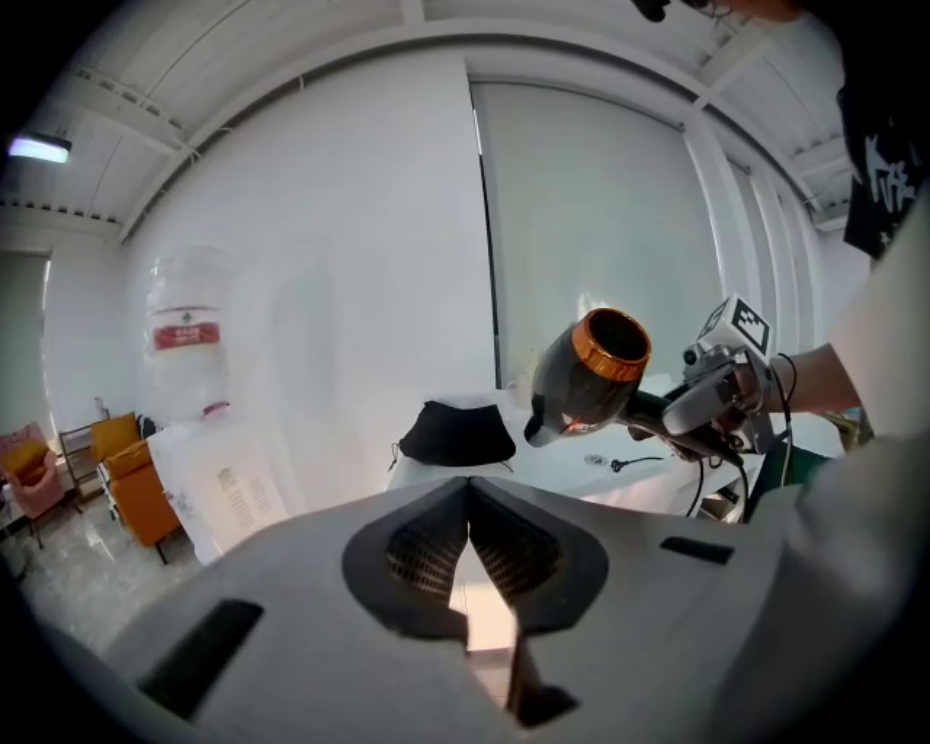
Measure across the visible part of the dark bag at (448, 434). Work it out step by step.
Actual size ≈ 23.7 cm
Opposite edges: (409, 431), (512, 439)
Apparent size = sqrt((512 - 409)^2 + (439 - 431)^2) = 103 px
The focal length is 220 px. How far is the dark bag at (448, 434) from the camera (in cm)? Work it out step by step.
Depth = focal length * actual size / apparent size = 220 * 23.7 / 103 = 50.6 cm
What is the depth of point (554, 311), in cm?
85.2
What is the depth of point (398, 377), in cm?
72.8
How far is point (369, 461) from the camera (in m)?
0.76
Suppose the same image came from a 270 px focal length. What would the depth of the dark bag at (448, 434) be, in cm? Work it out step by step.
Depth = focal length * actual size / apparent size = 270 * 23.7 / 103 = 62.1 cm
